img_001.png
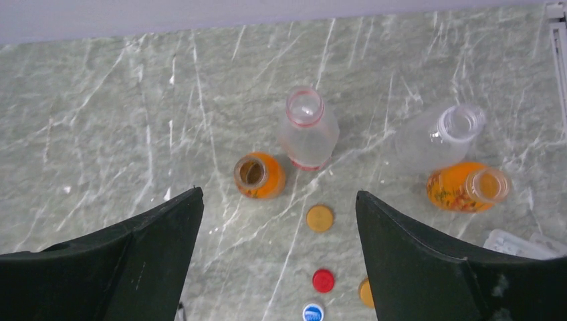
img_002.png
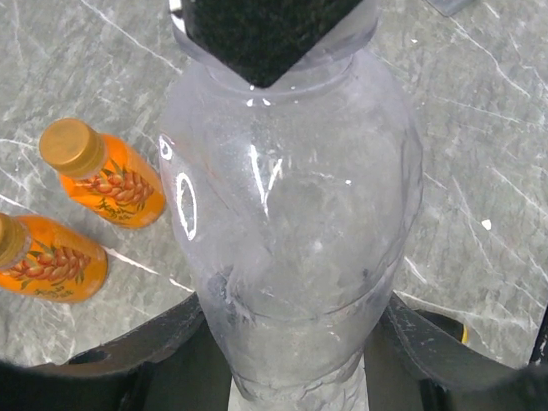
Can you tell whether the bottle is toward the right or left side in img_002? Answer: Left.
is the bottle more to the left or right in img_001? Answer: Right.
